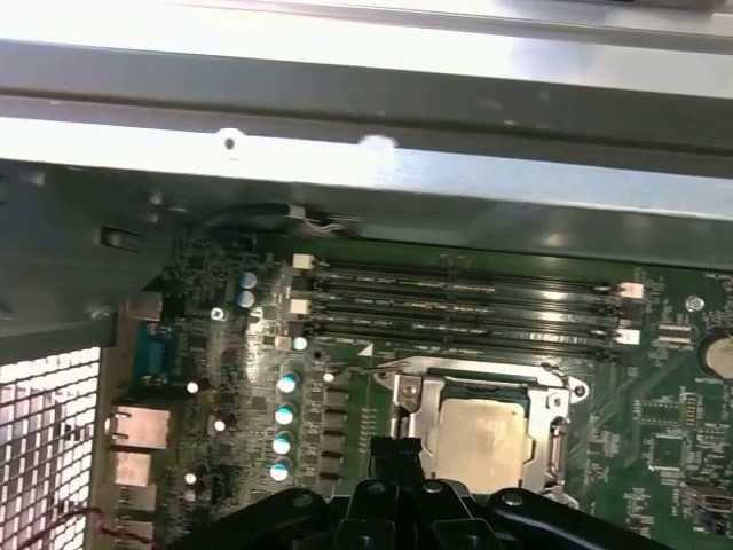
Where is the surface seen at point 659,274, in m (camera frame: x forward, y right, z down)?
(0.217, 0.142, -0.003)

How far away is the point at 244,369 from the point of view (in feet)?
0.72

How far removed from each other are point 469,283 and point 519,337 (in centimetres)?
3.5

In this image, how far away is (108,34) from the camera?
70mm

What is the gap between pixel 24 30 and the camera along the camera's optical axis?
70 millimetres

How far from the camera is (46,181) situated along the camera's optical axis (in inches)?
4.13

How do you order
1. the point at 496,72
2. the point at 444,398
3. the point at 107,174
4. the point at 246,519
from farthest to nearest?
the point at 444,398
the point at 107,174
the point at 246,519
the point at 496,72

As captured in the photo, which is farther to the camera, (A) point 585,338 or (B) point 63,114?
(A) point 585,338

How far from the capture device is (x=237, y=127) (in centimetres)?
7.1

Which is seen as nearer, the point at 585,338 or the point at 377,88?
the point at 377,88

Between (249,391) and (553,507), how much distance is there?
0.499ft

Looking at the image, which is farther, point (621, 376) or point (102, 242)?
point (621, 376)

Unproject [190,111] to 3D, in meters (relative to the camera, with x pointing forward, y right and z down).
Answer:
(0.071, -0.027, -0.026)

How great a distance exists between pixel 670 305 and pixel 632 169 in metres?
0.18

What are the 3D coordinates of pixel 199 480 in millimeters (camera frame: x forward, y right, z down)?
(210, -76, 93)

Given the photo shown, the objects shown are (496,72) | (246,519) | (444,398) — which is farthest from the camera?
(444,398)

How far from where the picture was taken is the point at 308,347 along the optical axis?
0.22 meters

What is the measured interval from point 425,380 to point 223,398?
0.10 meters

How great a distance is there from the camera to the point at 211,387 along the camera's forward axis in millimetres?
219

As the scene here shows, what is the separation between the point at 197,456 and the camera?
218mm

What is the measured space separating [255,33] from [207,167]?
22 millimetres

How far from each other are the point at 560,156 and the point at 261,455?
0.20 meters

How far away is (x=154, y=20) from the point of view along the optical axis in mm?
69
